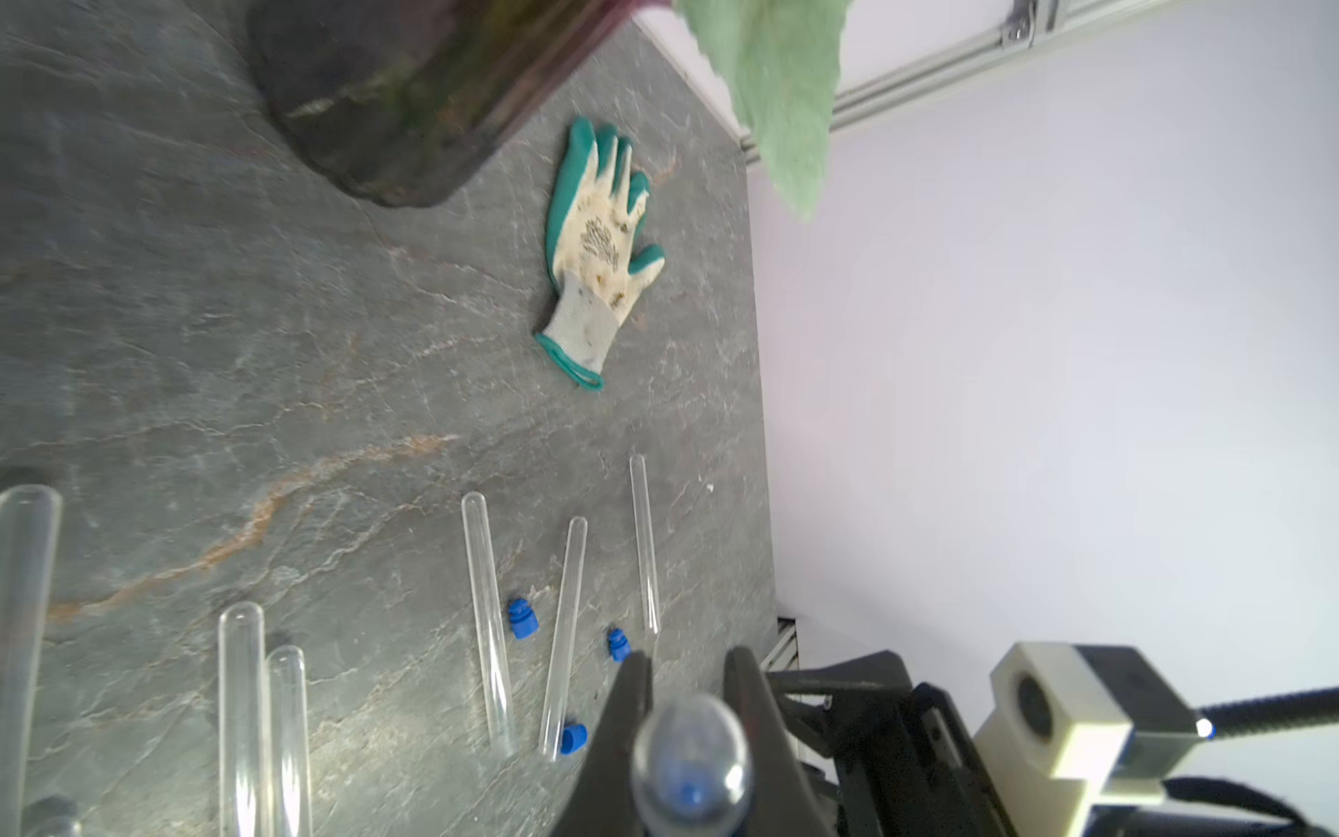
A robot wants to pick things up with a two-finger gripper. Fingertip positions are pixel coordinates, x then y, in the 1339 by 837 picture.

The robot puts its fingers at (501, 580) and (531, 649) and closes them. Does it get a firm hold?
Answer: Yes

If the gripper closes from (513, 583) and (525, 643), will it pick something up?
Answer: Yes

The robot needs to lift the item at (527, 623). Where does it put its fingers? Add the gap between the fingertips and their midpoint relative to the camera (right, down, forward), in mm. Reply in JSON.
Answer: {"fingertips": [[505, 585], [525, 647]], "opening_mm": 44, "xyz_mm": [-103, 123, 304]}

